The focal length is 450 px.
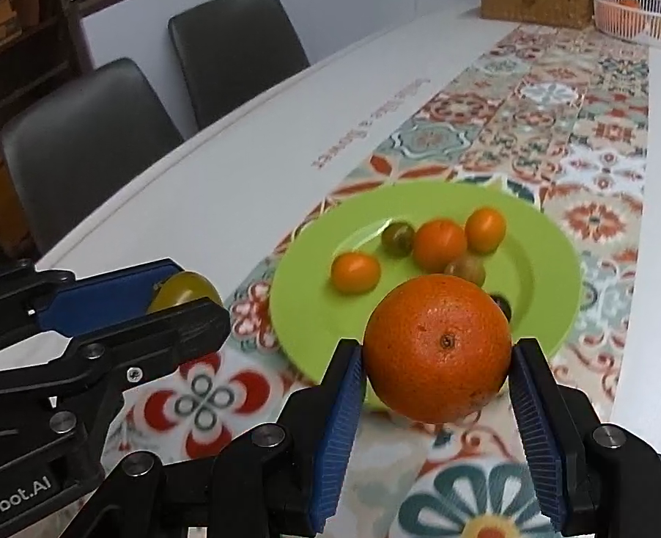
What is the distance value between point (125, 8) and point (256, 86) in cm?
42.2

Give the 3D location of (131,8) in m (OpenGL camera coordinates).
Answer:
(-0.524, 0.595, -0.893)

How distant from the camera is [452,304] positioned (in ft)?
0.36

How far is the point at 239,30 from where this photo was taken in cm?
107.7

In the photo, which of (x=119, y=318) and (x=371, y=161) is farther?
(x=371, y=161)

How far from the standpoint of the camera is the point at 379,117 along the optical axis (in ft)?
1.82

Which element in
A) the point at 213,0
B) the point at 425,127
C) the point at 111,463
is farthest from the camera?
the point at 213,0

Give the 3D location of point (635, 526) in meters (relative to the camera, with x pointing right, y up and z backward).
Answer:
(0.042, -0.041, -0.049)

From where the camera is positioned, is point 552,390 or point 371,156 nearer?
point 552,390

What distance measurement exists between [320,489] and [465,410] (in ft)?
0.17

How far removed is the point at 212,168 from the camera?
54.4 cm

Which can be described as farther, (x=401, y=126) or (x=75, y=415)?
(x=401, y=126)

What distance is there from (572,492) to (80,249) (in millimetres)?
540

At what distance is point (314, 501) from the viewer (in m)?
0.07

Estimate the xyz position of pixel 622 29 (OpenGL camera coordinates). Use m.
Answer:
(0.577, 0.493, -0.686)

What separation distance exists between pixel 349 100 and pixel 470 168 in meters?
0.26

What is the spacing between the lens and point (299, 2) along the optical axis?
1.30m

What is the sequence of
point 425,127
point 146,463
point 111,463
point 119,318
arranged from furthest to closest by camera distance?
1. point 425,127
2. point 111,463
3. point 119,318
4. point 146,463

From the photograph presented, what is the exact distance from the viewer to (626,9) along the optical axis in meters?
0.63

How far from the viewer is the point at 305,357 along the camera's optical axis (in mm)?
279

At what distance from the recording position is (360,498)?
0.22 metres

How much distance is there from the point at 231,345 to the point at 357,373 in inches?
8.86

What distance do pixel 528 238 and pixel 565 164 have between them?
14.6cm
